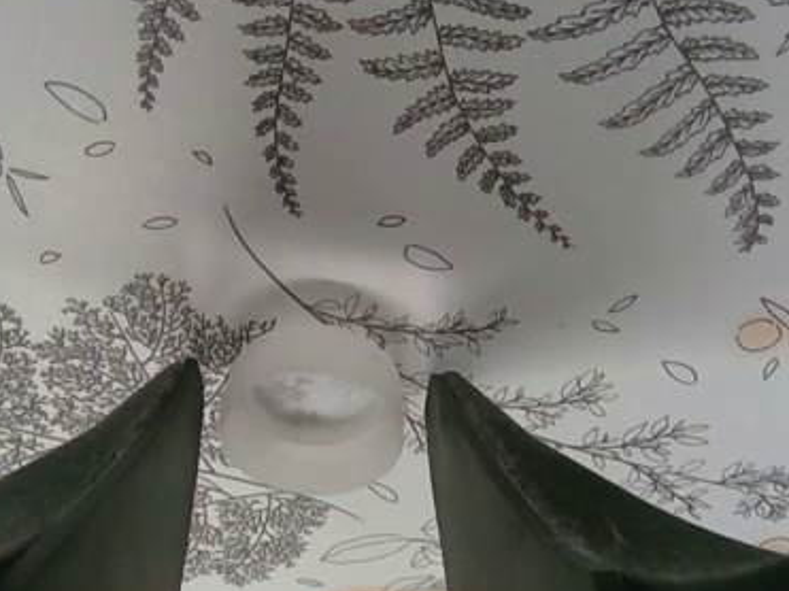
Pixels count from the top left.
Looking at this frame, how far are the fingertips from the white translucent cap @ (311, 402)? My estimate: 0.8 centimetres.
